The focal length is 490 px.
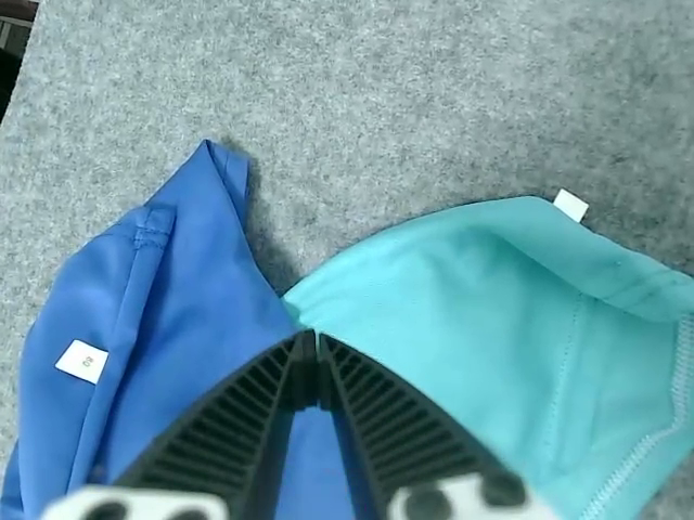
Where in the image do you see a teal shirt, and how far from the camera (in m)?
(487,314), 0.202 m

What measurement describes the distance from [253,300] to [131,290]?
0.053 metres

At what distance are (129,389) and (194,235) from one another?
0.243 ft

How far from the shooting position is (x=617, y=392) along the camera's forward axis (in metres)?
0.202

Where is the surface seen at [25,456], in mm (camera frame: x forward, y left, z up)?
(207, 131, -85)

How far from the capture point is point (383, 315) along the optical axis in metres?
0.212

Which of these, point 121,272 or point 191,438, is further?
point 121,272

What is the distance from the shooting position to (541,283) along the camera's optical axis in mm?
205

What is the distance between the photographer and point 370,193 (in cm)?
23.5

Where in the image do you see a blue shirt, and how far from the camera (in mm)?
(162,326), 225 mm

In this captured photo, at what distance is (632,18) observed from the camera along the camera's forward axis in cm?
20.9

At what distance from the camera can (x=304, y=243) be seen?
0.787 ft

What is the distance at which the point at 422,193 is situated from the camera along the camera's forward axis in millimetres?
230

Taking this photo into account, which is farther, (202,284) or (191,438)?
(202,284)

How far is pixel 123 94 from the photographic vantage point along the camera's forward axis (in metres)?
0.255

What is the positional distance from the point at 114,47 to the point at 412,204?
172mm

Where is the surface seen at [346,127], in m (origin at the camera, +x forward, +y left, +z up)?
(0.236, -0.004, 0.061)

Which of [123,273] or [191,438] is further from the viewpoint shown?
[123,273]

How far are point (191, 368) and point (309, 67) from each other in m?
0.150
